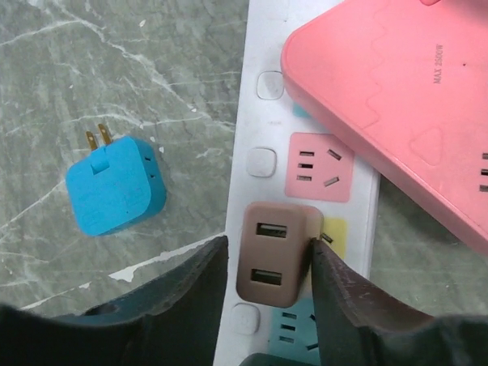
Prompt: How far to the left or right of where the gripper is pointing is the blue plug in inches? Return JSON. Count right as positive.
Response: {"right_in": -4.2}

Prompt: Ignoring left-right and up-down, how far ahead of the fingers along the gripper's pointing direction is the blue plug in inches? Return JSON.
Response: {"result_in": 2.7}

